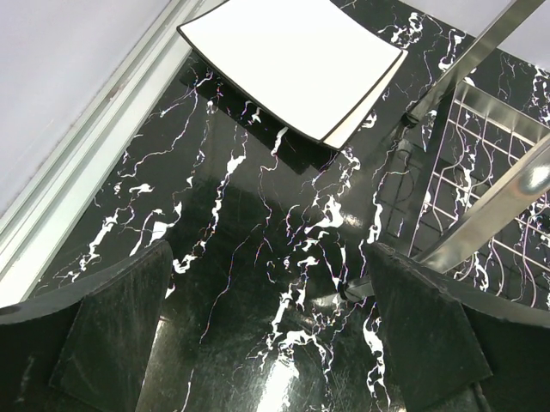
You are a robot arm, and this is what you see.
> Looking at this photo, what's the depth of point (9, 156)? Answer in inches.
About 12.6 in from the camera.
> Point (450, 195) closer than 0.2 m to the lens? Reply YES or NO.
NO
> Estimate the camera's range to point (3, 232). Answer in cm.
30.6 cm from the camera.
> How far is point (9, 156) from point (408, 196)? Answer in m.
They're about 0.434 m apart.
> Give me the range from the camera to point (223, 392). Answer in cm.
The camera is 29.8 cm from point (223, 392).
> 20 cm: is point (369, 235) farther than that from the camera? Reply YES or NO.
YES
